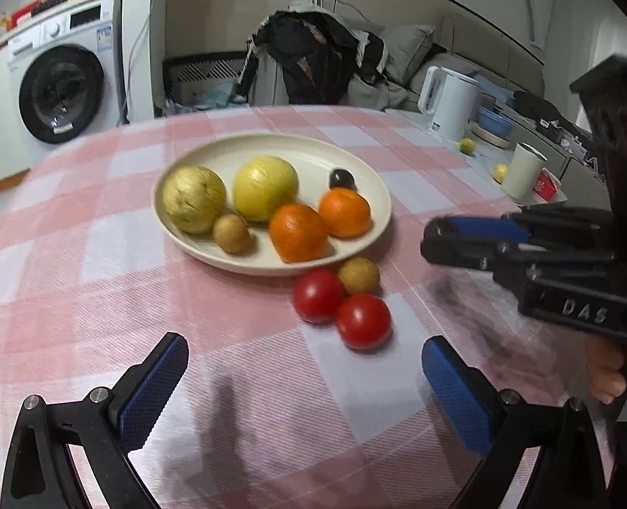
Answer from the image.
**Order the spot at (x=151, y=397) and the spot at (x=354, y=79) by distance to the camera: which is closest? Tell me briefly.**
the spot at (x=151, y=397)

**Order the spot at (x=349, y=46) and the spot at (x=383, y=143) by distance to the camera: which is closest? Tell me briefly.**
the spot at (x=383, y=143)

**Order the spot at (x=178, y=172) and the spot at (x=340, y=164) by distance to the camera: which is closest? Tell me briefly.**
the spot at (x=178, y=172)

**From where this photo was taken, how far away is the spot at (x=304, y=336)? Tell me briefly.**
About 15.8 centimeters from the camera.

